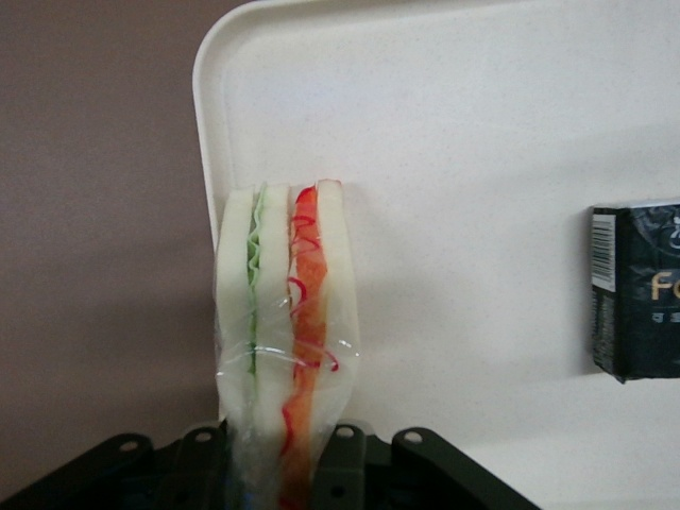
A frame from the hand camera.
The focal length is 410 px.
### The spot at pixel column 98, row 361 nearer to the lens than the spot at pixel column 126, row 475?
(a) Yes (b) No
b

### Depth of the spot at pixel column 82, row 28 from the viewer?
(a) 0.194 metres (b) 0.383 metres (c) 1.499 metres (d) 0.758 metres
a

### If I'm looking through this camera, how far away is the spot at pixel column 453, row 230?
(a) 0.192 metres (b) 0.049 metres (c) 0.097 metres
a

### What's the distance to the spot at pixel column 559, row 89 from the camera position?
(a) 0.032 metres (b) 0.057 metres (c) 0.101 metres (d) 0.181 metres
d

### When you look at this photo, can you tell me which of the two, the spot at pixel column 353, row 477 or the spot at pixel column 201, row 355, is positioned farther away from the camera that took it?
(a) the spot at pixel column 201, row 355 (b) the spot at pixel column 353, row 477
a

